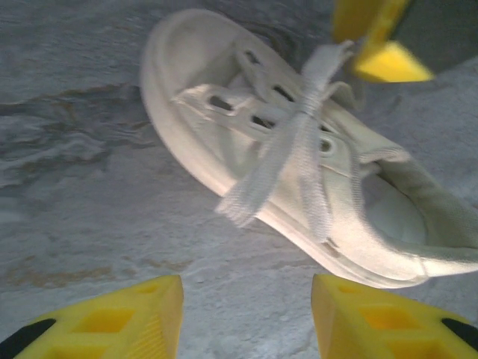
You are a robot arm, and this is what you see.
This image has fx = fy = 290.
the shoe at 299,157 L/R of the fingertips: right
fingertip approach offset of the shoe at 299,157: 75 mm
